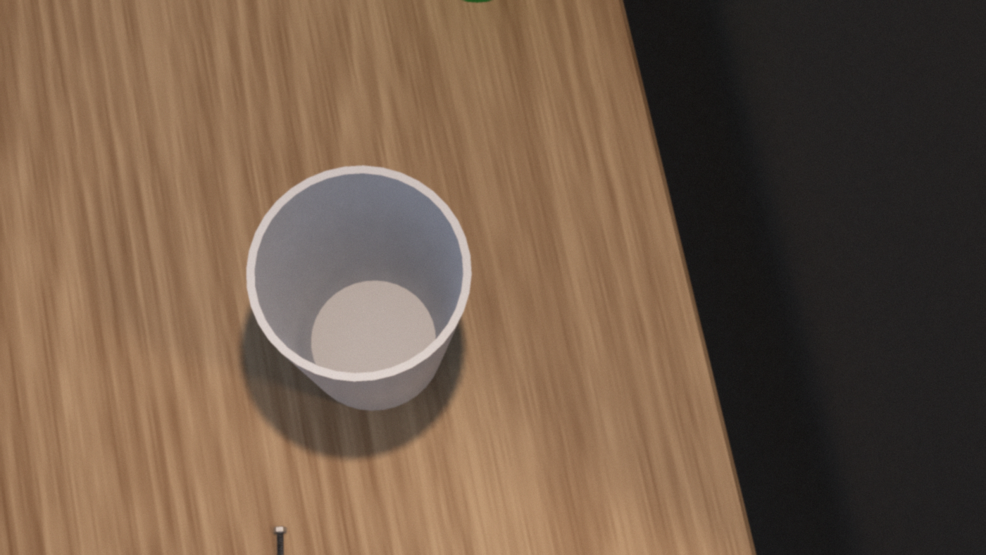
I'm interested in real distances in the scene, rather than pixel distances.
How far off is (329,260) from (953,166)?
29.7 cm

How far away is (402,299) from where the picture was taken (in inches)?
32.16

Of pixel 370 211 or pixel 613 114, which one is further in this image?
pixel 613 114

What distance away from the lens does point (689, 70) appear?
95.9 cm

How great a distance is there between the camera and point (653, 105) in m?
1.09

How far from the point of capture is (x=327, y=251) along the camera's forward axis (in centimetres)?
78.1

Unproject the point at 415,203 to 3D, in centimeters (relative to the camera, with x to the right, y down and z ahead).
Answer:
(-2.9, -2.8, 73.8)

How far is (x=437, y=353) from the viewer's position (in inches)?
28.62

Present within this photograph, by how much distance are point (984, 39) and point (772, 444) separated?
43.4cm

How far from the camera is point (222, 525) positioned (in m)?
0.79

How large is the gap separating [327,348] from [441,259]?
0.08 metres

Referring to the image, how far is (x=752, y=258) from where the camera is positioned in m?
0.89

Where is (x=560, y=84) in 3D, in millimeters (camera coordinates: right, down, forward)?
(29, -83, 849)

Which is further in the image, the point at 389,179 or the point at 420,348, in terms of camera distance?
the point at 420,348

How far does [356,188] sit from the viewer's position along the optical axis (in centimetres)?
73.9

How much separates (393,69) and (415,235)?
0.376 feet

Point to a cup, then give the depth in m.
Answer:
[360, 282], 0.819 m

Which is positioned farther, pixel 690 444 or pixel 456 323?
pixel 690 444
